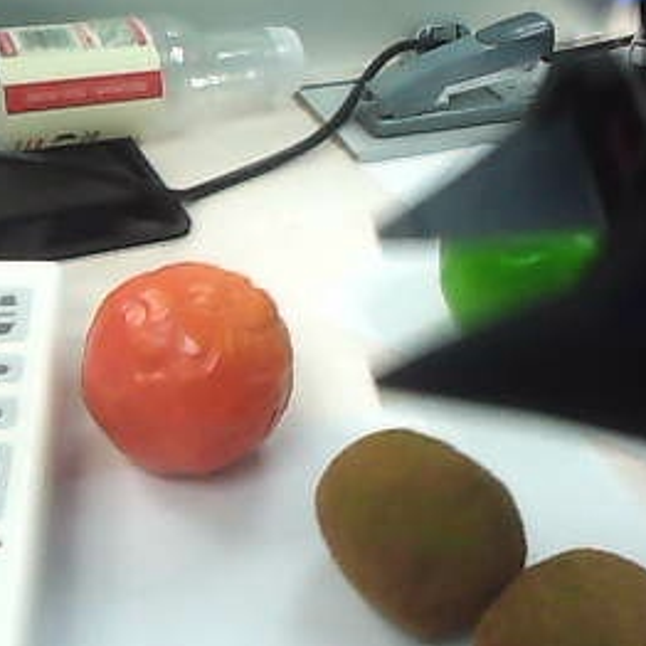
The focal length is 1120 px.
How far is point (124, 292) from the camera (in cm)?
39.0
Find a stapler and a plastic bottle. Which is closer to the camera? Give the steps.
Stapler: at (482, 80), depth ~ 65.4 cm
Plastic bottle: at (25, 87), depth ~ 54.7 cm
Comparison: 54.7 < 65.4
Closer: plastic bottle
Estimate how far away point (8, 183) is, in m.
0.541
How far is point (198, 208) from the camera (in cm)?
56.3
